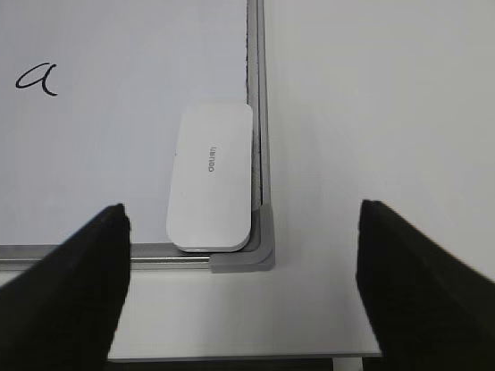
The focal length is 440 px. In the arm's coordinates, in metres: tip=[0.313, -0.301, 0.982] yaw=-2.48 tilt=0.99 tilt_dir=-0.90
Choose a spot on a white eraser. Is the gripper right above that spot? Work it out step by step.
White eraser: at (209, 218)
Spot straight below the gripper: (244, 344)
Offset right in the image ≈ -0.025 m
Offset up in the image ≈ 0.084 m
Image right, in the arm's axes = (cos(yaw), sin(yaw)) = (cos(-2.48), sin(-2.48)) = (-0.789, -0.614)
Image up, in the arm's axes = (-sin(yaw), cos(yaw)) = (0.614, -0.789)
Move = offset right × image right + offset up × image up = -0.025 × (-0.789, -0.614) + 0.084 × (0.614, -0.789) = (0.071, -0.051) m
Goal = tip + move = (0.313, -0.301) + (0.071, -0.051) = (0.384, -0.352) m
Length of the move = √(0.071² + (-0.051)²) = 0.087 m
Lined up (within 0.02 m)? 0.087 ≥ 0.02, so no
